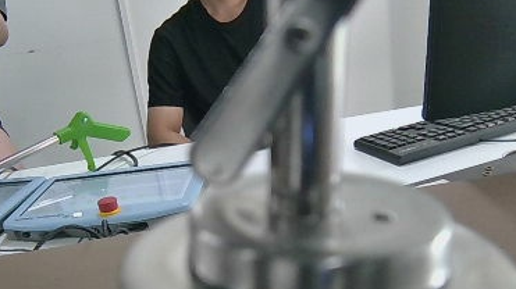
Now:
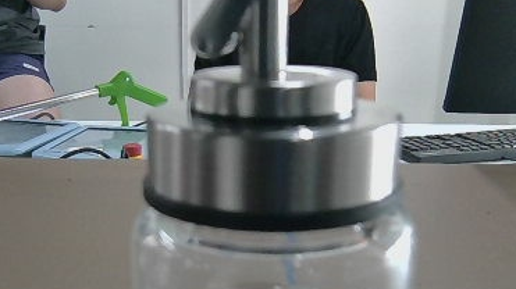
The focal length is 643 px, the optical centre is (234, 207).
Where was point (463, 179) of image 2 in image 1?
[463, 202]
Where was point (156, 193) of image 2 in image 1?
moved
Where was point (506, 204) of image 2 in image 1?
out of view
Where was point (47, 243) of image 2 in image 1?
out of view
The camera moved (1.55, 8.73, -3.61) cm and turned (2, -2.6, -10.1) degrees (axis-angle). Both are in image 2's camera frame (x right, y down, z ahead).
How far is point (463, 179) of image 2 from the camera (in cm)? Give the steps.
In image 1: (463, 202)
Lens distortion: small
Corrected for the turn = (463, 202) rotated by (-2, 2.6, 10.1) degrees = (492, 268)
Shift in y = 268 - 179 = 89 px
Pixels from centre = 268 - 207 = 61 px
Depth = (focal length × move down - pixels from centre × move ahead) / shift = (643 × 8.73 - 61 × (-3.61)) / 89 = (5613.39 - (-220.21)) / 89 = 5833.6 / 89 = 65.5 cm
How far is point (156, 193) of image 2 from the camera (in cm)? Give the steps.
In image 1: it moved, so can't triangulate
Estimated depth ≈ 16.9 cm
